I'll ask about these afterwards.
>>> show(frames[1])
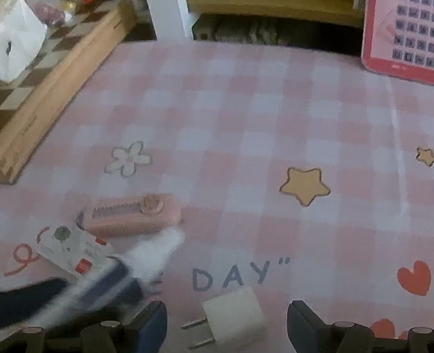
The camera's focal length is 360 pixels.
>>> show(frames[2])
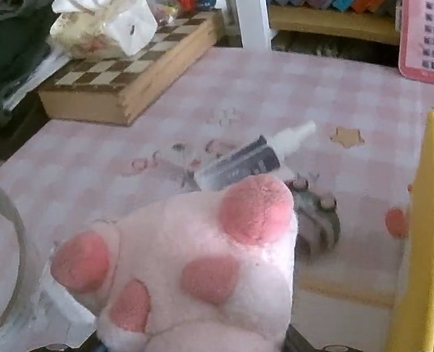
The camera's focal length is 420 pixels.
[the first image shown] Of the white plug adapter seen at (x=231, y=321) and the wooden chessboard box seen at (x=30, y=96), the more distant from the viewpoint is the wooden chessboard box.
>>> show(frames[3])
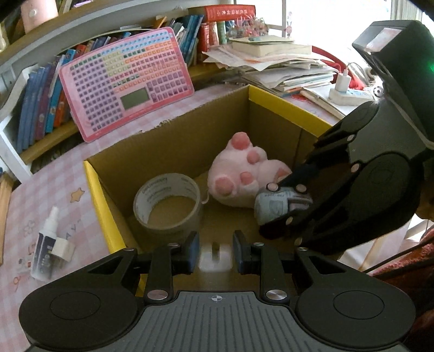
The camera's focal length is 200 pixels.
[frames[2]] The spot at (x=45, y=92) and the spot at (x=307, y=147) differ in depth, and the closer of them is the spot at (x=307, y=147).
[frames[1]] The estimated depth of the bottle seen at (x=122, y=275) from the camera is 18 centimetres.
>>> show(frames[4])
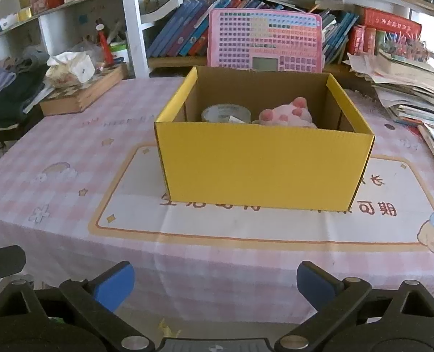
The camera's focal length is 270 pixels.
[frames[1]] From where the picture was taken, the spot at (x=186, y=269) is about 22 centimetres away.
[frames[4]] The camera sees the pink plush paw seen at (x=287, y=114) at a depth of 40 centimetres.
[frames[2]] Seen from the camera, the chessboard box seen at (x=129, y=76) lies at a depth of 49 centimetres.
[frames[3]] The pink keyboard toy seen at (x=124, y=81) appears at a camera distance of 41 centimetres.
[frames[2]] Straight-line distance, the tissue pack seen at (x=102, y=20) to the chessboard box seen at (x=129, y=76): 9 centimetres.
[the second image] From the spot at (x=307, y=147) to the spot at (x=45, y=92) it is 35 centimetres.
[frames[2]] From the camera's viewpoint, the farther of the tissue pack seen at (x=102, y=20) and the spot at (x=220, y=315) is the tissue pack seen at (x=102, y=20).
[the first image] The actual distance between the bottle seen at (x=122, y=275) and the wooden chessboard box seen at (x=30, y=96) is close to 21 centimetres.
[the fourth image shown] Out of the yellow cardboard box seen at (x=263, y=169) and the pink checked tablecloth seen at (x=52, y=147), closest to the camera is the yellow cardboard box.
